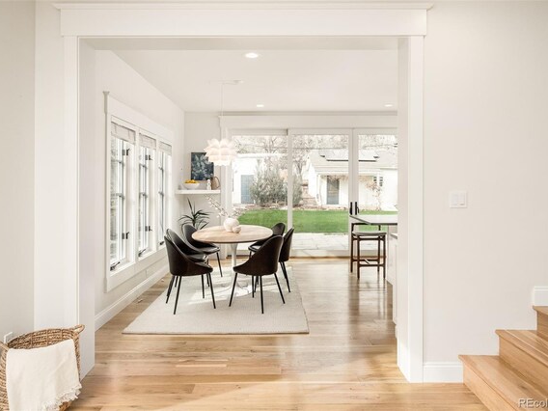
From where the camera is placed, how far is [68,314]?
2390 millimetres

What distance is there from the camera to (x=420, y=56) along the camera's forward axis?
7.86 ft

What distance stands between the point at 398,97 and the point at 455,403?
1.96 meters

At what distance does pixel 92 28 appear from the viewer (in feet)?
7.82

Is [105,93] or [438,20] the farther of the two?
[105,93]

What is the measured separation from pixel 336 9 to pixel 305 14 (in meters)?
0.20

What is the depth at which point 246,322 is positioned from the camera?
137 inches

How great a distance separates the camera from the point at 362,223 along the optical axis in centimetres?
590

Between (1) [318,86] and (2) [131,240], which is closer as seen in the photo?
(2) [131,240]

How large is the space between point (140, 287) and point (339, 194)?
384cm

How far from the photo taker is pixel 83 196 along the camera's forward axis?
8.02 feet

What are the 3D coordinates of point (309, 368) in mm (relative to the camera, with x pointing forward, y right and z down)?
(2628, 245, 1130)

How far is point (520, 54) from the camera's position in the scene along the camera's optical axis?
2.41m

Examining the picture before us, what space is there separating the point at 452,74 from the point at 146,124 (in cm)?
345

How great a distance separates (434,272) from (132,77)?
369 centimetres

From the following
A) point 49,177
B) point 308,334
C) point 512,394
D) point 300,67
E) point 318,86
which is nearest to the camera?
point 512,394

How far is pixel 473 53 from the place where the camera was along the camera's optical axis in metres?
2.41

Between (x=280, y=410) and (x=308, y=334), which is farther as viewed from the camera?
(x=308, y=334)

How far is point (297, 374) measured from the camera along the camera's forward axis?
254 cm

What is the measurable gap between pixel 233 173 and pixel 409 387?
506 centimetres

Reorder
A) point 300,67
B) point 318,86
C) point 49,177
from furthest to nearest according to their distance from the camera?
point 318,86
point 300,67
point 49,177

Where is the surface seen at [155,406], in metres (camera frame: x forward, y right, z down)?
(2.17, -0.68, 1.16)

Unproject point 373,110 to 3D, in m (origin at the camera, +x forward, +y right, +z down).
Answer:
(6.63, 1.75, -1.66)
